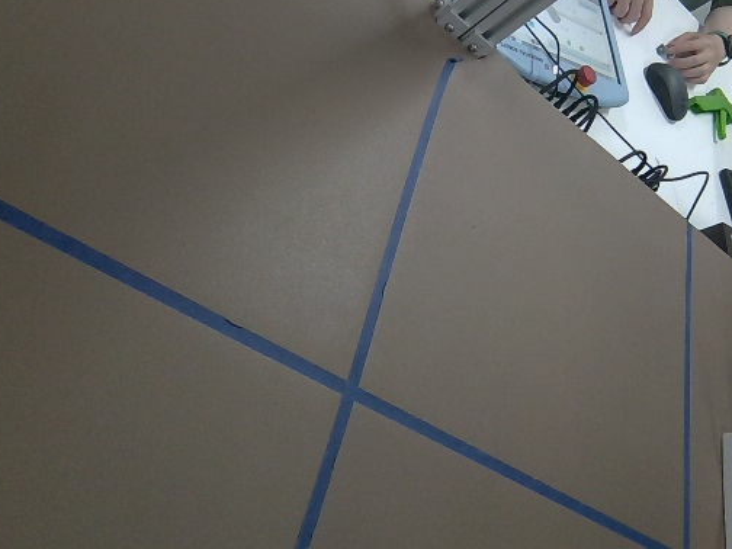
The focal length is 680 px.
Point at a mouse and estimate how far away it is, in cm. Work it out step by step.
Location: (667, 83)
Edge pixels: (656, 63), (685, 115)
Size in the image = √((685 - 656)² + (115 - 63)²) = 60 px
Actual size ≈ 10.3 cm
Depth = focal length · actual size / size in the image = 680 · 10.3 / 60 = 116.7 cm
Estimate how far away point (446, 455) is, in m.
0.497
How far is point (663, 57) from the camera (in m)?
1.230
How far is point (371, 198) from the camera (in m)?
0.539
